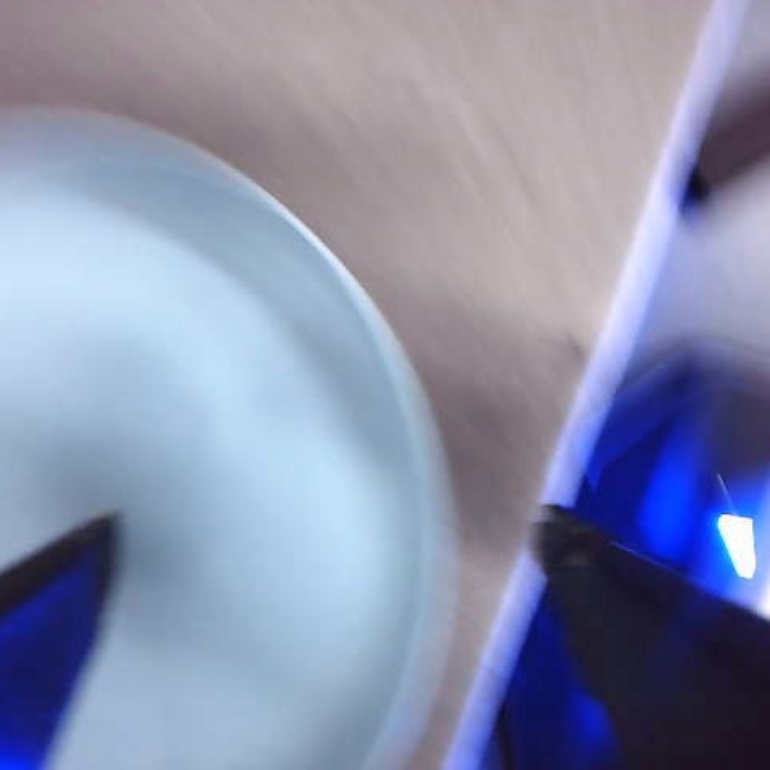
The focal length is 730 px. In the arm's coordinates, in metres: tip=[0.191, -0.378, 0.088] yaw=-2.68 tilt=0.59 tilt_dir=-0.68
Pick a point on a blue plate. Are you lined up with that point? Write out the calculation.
Blue plate: pixel (47, 401)
Going straight down, the gripper lands at: (396, 525)
Offset right in the image: about -0.102 m
Offset up in the image: about 0.036 m
Image right, in the arm's axes = (cos(yaw), sin(yaw)) = (cos(-2.68), sin(-2.68)) = (-0.895, -0.445)
Image up, in the arm's axes = (-sin(yaw), cos(yaw)) = (0.445, -0.895)
Move = offset right * image right + offset up * image up = -0.102 * (-0.895, -0.445) + 0.036 * (0.445, -0.895) = (0.107, 0.013) m
Goal = tip + move = (0.191, -0.378) + (0.107, 0.013) = (0.298, -0.365) m
Length of the move = sqrt(0.107^2 + 0.013^2) = 0.108 m
Lined up (within 0.02 m)? 0.108 >= 0.02, so no
